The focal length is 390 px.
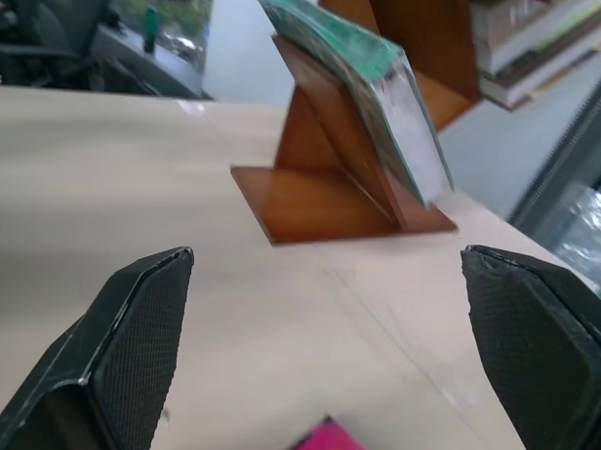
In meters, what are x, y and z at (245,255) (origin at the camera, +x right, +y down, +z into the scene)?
(-0.052, 0.029, 0.365)

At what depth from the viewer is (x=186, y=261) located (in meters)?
0.099

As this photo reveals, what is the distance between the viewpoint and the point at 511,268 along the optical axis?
8.1 centimetres

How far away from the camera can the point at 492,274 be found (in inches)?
3.44

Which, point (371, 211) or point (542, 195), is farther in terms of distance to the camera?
point (542, 195)

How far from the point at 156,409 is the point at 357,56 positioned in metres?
0.268

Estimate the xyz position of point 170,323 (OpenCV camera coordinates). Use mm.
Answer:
(-29, 22, 85)

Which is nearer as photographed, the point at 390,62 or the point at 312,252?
the point at 390,62

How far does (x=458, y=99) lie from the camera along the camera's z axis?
437 millimetres

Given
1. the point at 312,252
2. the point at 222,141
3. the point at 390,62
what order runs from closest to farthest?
the point at 390,62, the point at 312,252, the point at 222,141

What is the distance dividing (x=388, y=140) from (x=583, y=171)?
2.728 feet

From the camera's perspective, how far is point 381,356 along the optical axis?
0.315 metres

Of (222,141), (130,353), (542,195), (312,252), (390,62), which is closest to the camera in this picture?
(130,353)

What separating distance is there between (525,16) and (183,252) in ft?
1.450

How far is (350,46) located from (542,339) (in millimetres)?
264

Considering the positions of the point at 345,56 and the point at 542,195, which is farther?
the point at 542,195

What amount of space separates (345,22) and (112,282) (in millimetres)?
279

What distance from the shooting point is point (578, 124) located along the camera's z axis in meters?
0.858

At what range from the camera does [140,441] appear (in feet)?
0.224

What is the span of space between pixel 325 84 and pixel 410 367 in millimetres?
266

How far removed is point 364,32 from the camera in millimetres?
276

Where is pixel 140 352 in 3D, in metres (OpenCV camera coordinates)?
(-0.029, 0.023, 0.070)

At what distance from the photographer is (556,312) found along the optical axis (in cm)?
6.8
